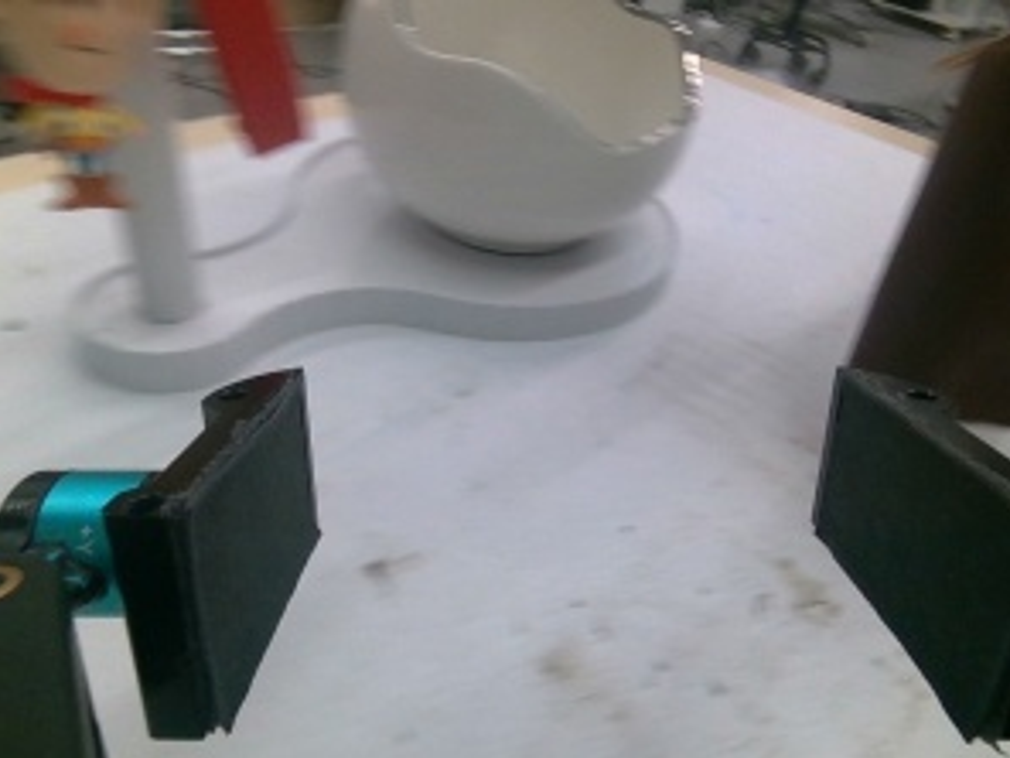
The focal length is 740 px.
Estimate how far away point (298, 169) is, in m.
0.330
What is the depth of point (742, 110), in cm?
51.2
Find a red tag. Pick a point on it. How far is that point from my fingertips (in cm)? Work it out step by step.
Where the fingertips would meet: at (565, 459), depth ~ 11.4 cm
Red tag: at (254, 49), depth ~ 17.7 cm
Ahead = object depth - fingertip depth = 17.7 - 11.4 = 6.3 cm
Right of the fingertips ~ -6.9 cm
Down from the fingertips ~ -9.4 cm
Total distance = sqrt(ahead**2 + right**2 + down**2) = sqrt(6.3**2 + (-6.9)**2 + (-9.4)**2) = 13.3 cm
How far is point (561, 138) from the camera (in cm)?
23.4
